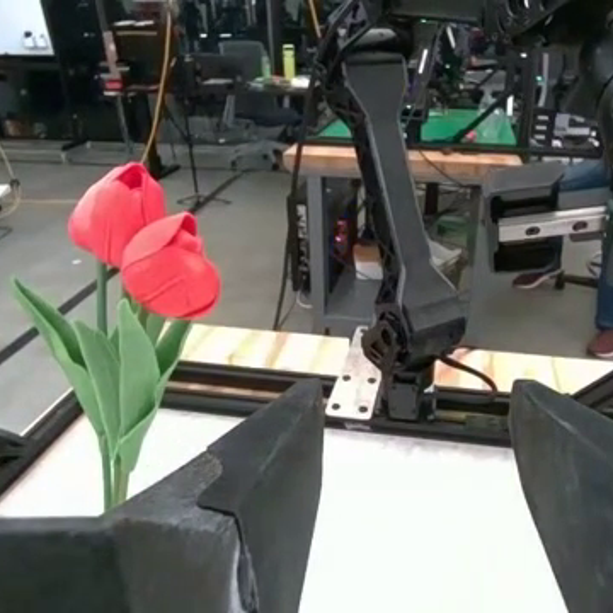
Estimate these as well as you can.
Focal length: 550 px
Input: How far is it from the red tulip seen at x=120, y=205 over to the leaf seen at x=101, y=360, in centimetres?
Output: 8 cm
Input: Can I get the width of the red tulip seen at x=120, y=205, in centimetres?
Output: That'd be about 4 cm.
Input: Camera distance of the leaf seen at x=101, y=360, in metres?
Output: It's about 0.26 m away.
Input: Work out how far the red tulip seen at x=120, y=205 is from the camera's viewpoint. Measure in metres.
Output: The camera is 0.23 m from the red tulip seen at x=120, y=205.
